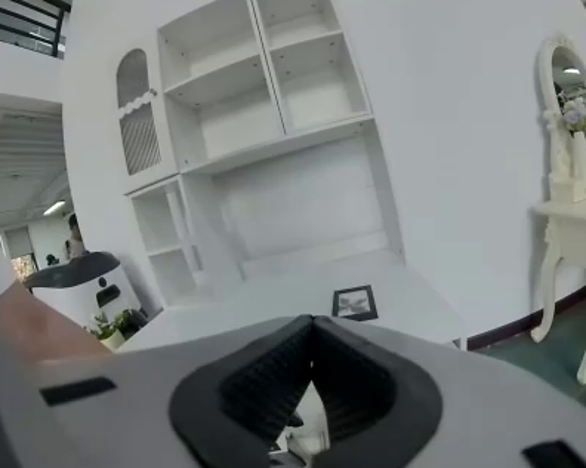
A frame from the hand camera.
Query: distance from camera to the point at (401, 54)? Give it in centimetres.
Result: 71.0 centimetres.
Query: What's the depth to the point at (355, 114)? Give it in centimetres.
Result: 63.0 centimetres.
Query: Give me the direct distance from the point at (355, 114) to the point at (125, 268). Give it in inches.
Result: 64.6 inches.
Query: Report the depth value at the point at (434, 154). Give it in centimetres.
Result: 80.2 centimetres.
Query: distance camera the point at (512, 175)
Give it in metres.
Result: 0.746 metres.
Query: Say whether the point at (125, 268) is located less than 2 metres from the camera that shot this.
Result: Yep.
